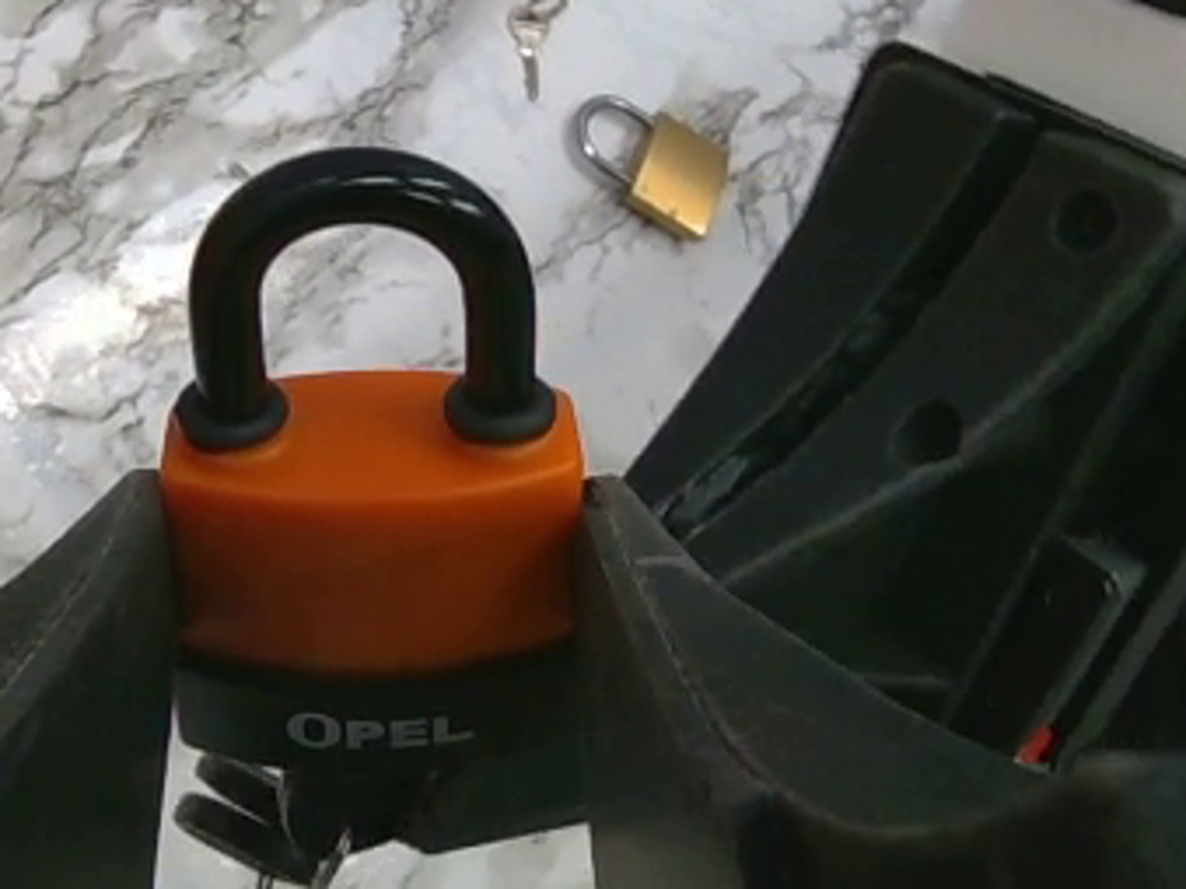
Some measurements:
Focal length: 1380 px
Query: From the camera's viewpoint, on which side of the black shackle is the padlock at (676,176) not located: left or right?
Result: Left
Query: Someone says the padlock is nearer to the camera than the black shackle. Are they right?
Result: No
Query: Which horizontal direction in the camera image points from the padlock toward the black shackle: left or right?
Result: Left
